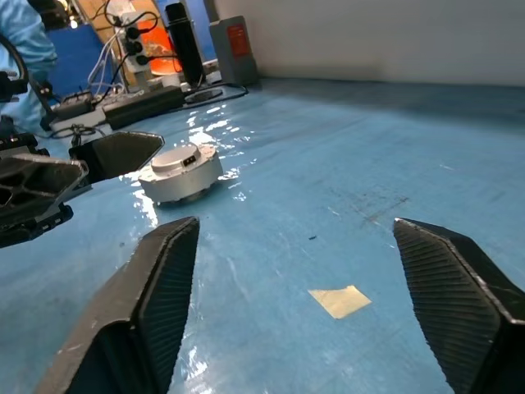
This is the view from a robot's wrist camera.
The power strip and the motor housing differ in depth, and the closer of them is the motor housing.
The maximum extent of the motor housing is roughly 9 centimeters.
